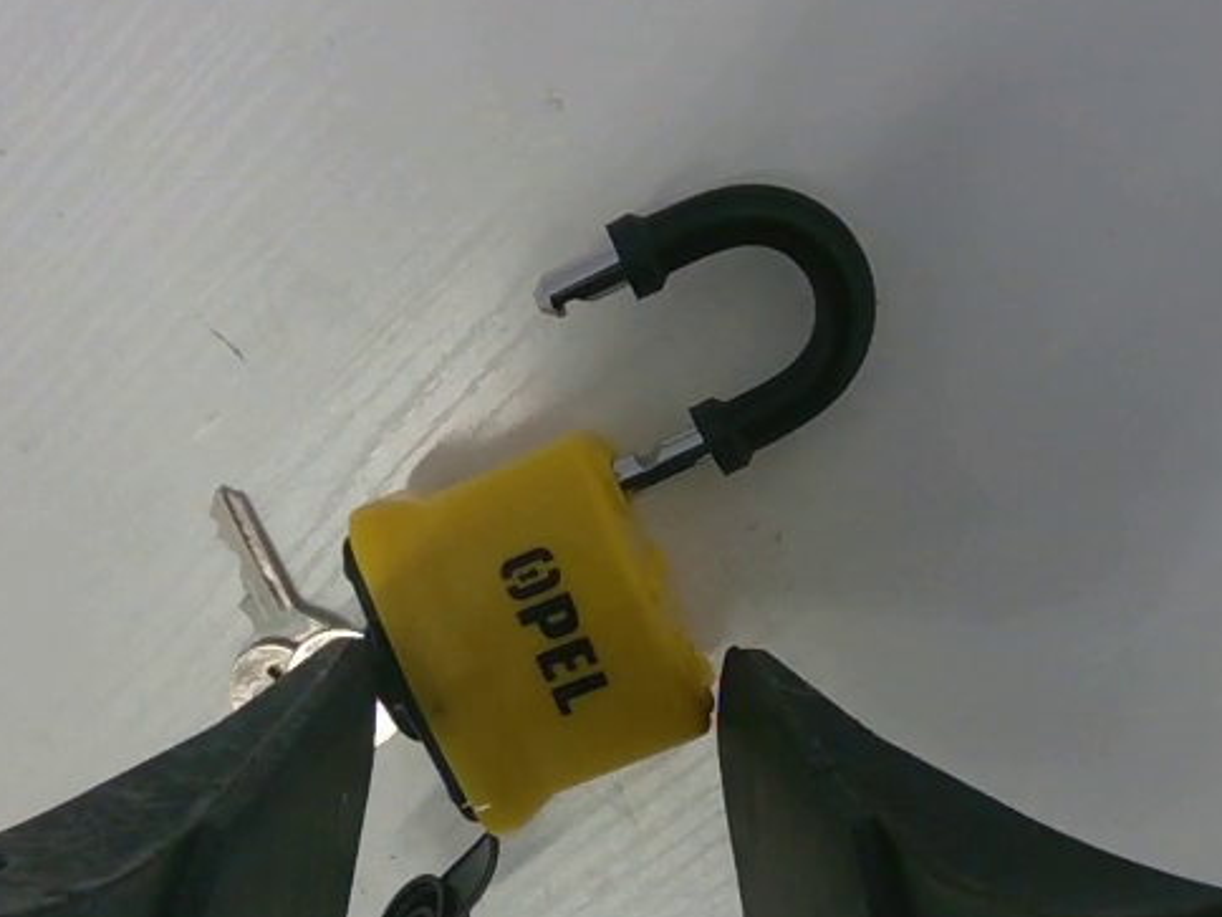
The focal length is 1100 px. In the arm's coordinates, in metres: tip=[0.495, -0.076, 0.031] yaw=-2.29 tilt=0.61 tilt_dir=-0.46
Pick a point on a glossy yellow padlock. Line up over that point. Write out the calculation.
Glossy yellow padlock: at (546, 683)
Where the gripper would land: (543, 663)
Gap right in the image ≈ 0.001 m
Gap up in the image ≈ 0.000 m
Image right, in the arm's axes = (cos(yaw), sin(yaw)) = (cos(-2.29), sin(-2.29)) = (-0.659, -0.752)
Image up, in the arm's axes = (-sin(yaw), cos(yaw)) = (0.752, -0.659)
Move = gap right × image right + gap up × image up = 0.001 × (-0.659, -0.752) + 0.000 × (0.752, -0.659) = (-0.001, -0.001) m
New position = tip + move = (0.495, -0.076) + (-0.001, -0.001) = (0.494, -0.077) m
Distance to move = √((-0.001)² + (-0.001)²) = 0.001 m
Already lined up (within 0.02 m)? 0.001 < 0.02, so yes
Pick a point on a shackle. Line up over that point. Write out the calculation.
Shackle: at (741, 215)
Where the gripper would land: (543, 663)
Gap right in the image ≈ 0.024 m
Gap up in the image ≈ 0.059 m
Image right, in the arm's axes = (cos(yaw), sin(yaw)) = (cos(-2.29), sin(-2.29)) = (-0.659, -0.752)
Image up, in the arm's axes = (-sin(yaw), cos(yaw)) = (0.752, -0.659)
Move = gap right × image right + gap up × image up = 0.024 × (-0.659, -0.752) + 0.059 × (0.752, -0.659) = (0.029, -0.057) m
New position = tip + move = (0.495, -0.076) + (0.029, -0.057) = (0.524, -0.133) m
Distance to move = √(0.029² + (-0.057)²) = 0.064 m
Already lined up (within 0.02 m)? 0.064 ≥ 0.02, so no
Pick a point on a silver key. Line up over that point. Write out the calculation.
Silver key: at (286, 620)
Where the gripper would land: (543, 663)
Gap right in the image ≈ -0.047 m
Gap up in the image ≈ -0.005 m, after correcting for the viewing angle (in raw pixels, the point is above the landing spot)
Image right, in the arm's axes = (cos(yaw), sin(yaw)) = (cos(-2.29), sin(-2.29)) = (-0.659, -0.752)
Image up, in the arm's axes = (-sin(yaw), cos(yaw)) = (0.752, -0.659)
Move = gap right × image right + gap up × image up = -0.047 × (-0.659, -0.752) + (-0.005) × (0.752, -0.659) = (0.027, 0.039) m
New position = tip + move = (0.495, -0.076) + (0.027, 0.039) = (0.522, -0.037) m
Distance to move = √(0.027² + 0.039²) = 0.047 m
Already lined up (within 0.02 m)? 0.047 ≥ 0.02, so no
